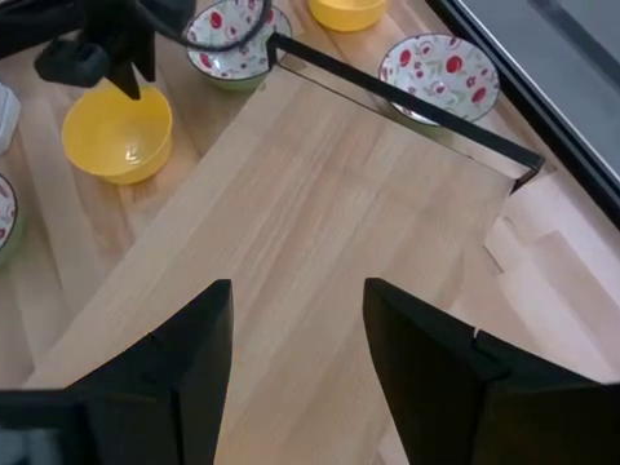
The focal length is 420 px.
depth from camera for the point at column 521, row 52
[metres] Reply in plain English.

The point at column 521, row 52 sits about 1.669 m away.

Which is closer: the point at column 134, row 83, the point at column 96, row 447? Reply in plain English.

The point at column 96, row 447 is nearer the lens.

Between the point at column 349, row 160 and the point at column 44, row 173, how much farther out is the latter? [metres] Reply in plain English.

0.151 m behind.

Give me the depth of the point at column 438, row 156. [metres] Reply in plain English.

0.307 m, roughly.

Work out how far the point at column 395, row 220 is from the camera's viewpoint. [metres] Reply in plain English.

The camera is 0.290 m from the point at column 395, row 220.

Please determine how far apart the point at column 96, row 447 and the point at column 521, row 52 are. [metres] Reply in plain English.

Just about 1.955 m.

